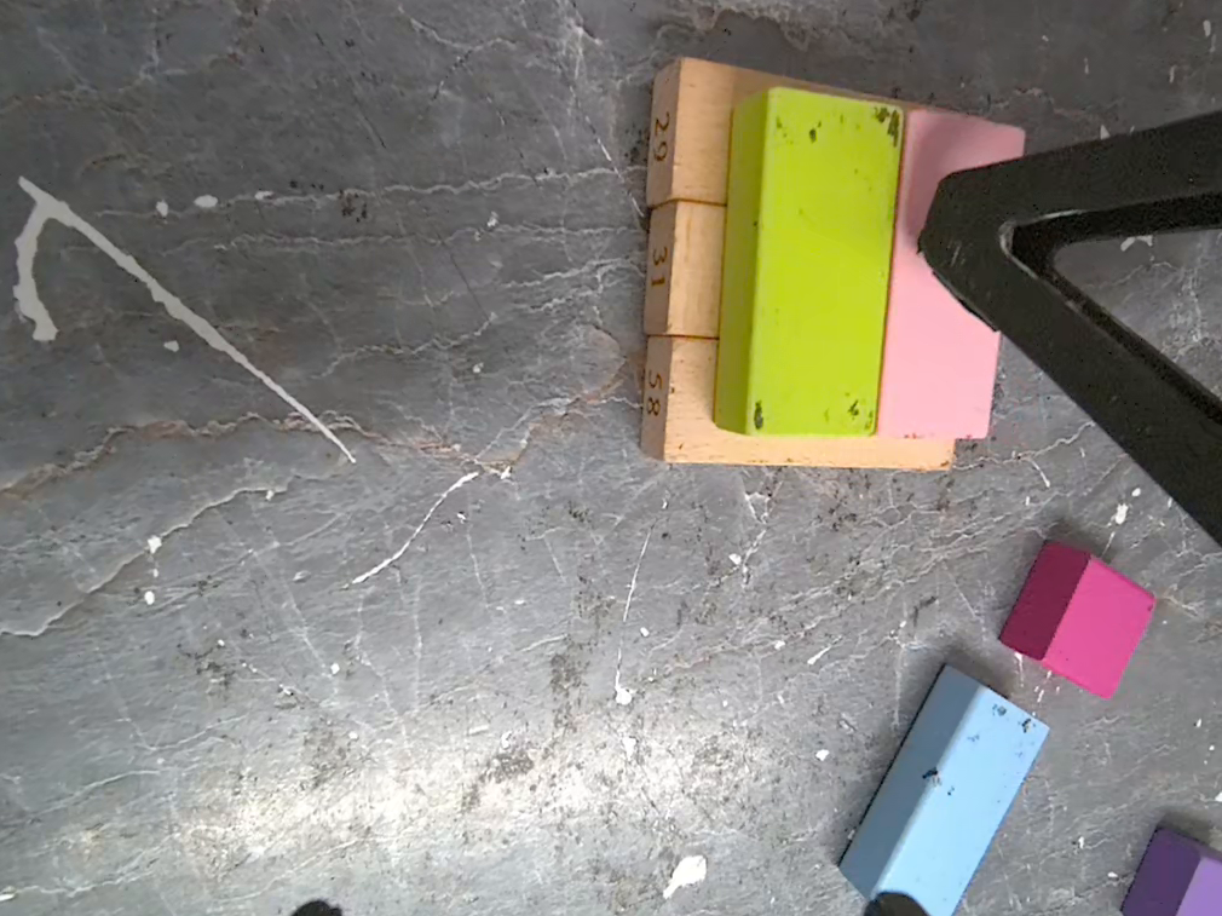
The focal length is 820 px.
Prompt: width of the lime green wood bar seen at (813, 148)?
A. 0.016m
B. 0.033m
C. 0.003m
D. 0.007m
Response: B. 0.033m

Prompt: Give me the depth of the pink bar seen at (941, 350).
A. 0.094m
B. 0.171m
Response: B. 0.171m

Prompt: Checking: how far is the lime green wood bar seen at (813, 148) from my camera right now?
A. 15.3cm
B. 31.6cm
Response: A. 15.3cm

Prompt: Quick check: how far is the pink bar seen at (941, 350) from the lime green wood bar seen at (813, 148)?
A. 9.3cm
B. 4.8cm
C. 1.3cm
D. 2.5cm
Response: B. 4.8cm

